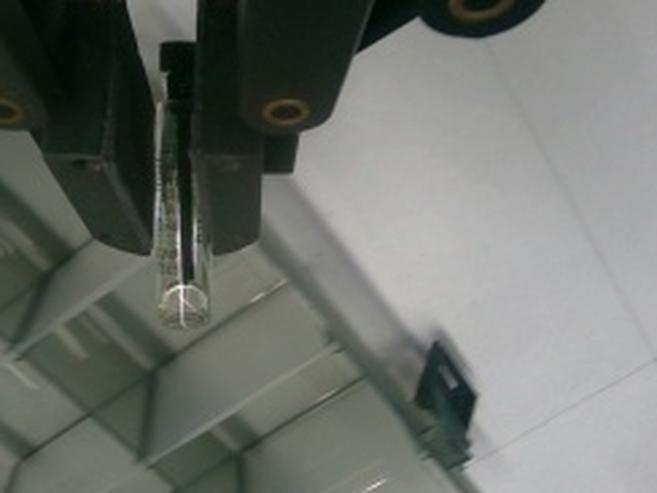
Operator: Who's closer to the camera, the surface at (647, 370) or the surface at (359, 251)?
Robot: The surface at (359, 251).
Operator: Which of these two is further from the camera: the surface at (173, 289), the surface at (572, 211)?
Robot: The surface at (572, 211).
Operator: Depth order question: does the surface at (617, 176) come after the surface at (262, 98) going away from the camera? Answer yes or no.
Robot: Yes.
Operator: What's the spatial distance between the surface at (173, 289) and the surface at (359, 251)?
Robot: 10.4 cm.
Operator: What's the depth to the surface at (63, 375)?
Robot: 14.2 cm.
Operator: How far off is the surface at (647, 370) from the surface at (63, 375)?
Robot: 20.5 cm.
